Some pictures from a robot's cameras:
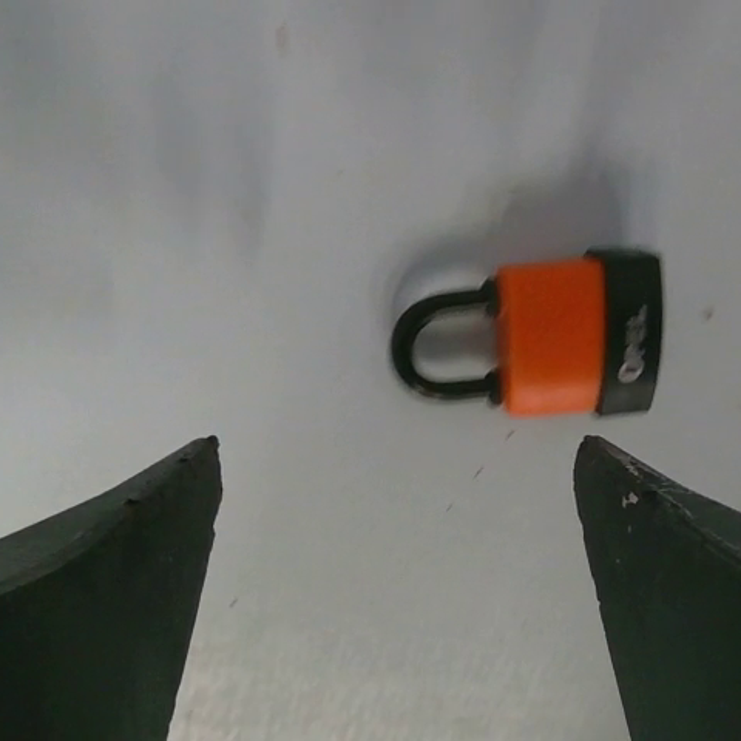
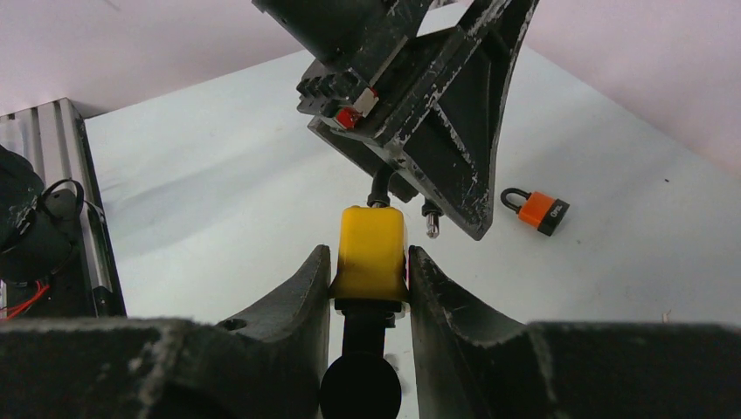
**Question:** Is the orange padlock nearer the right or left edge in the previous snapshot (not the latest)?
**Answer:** right

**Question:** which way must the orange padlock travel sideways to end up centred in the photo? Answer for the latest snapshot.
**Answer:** left

